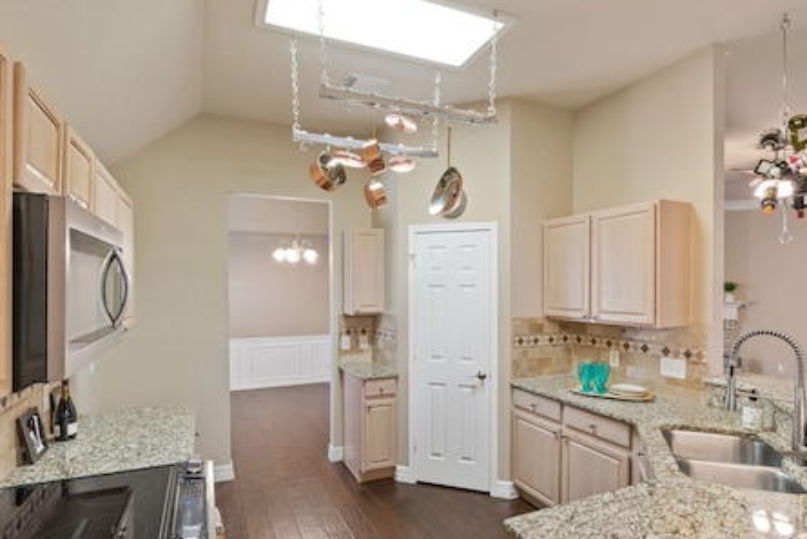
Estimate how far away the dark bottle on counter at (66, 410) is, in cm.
224.6
